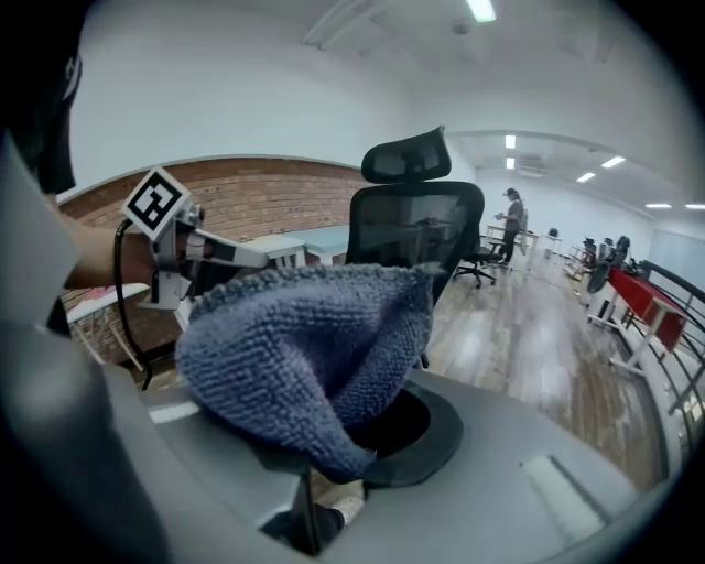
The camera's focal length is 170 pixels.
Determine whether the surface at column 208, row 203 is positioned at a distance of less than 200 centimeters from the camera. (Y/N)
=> Y
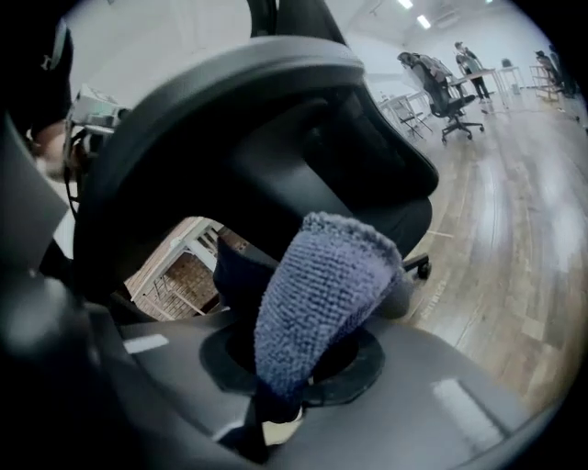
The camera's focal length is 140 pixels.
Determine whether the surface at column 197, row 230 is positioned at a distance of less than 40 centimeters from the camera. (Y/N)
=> N
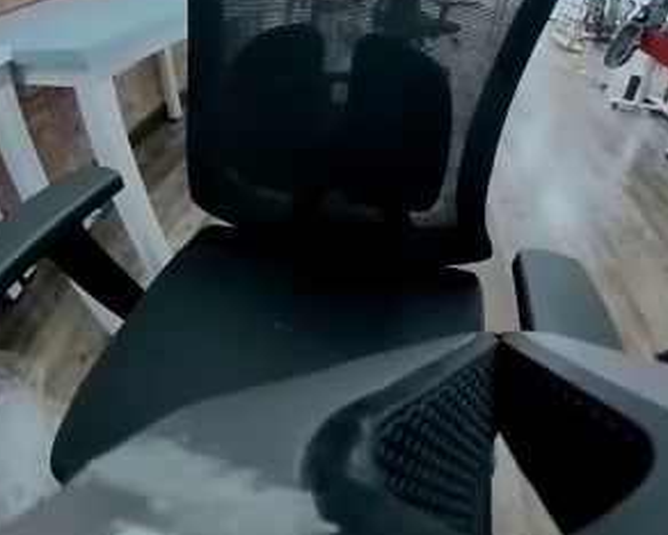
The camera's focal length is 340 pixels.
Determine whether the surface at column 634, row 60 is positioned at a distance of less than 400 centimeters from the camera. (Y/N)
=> Y
